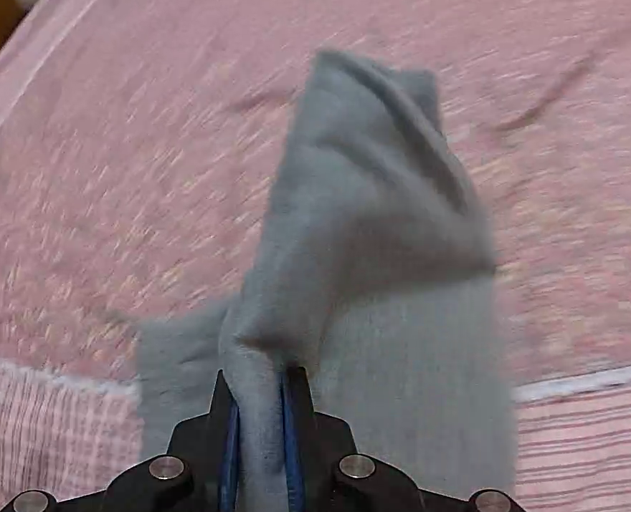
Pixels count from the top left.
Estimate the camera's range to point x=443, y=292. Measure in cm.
19.0 cm.

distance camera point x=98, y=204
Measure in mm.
281 mm.

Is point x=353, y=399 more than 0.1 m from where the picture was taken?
Yes.

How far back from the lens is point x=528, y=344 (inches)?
7.2 in.

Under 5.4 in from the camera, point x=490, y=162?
No.

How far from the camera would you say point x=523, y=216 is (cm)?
21.3 cm.

